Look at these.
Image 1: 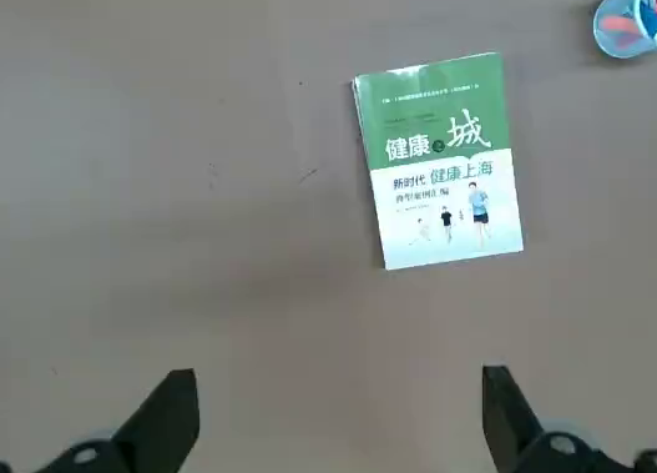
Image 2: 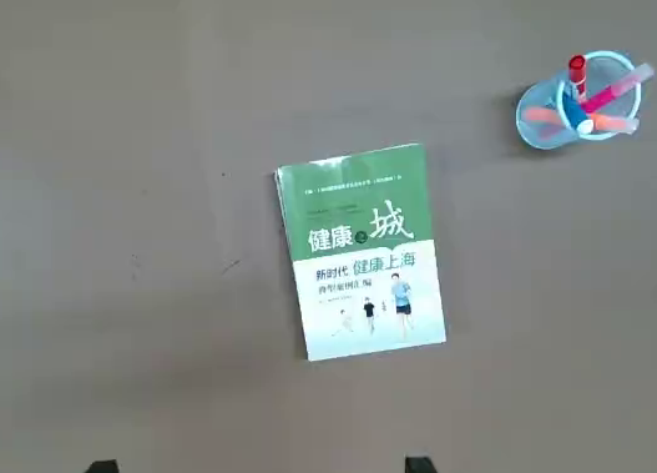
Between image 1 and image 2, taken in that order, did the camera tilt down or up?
up
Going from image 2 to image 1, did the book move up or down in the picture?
up
